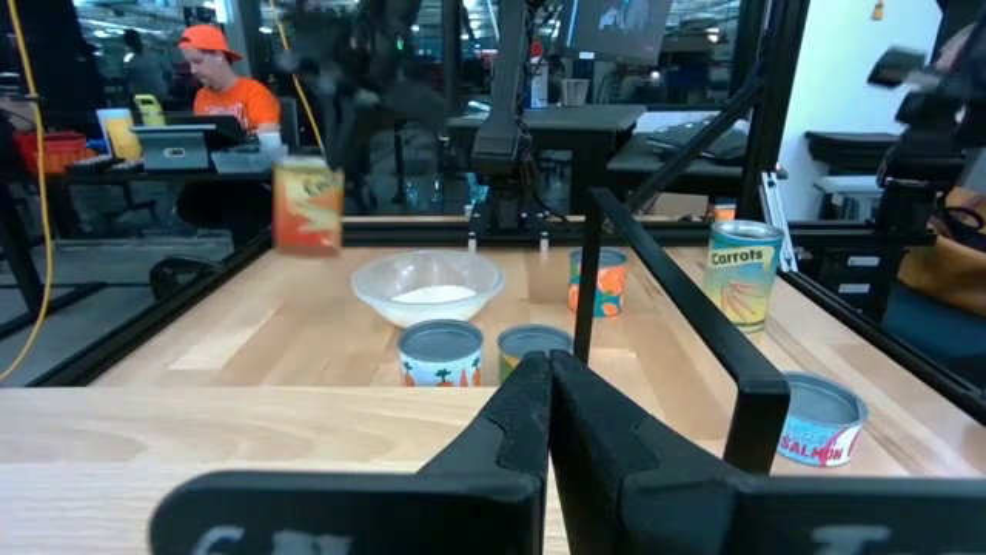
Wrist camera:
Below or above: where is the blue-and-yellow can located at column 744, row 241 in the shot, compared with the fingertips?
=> above
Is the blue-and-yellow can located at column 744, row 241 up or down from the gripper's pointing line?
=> down
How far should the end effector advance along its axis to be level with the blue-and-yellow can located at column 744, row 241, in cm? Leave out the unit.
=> 35
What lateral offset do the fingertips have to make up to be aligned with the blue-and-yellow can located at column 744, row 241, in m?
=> 0.22 right
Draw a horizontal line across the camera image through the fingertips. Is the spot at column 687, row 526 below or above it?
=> below
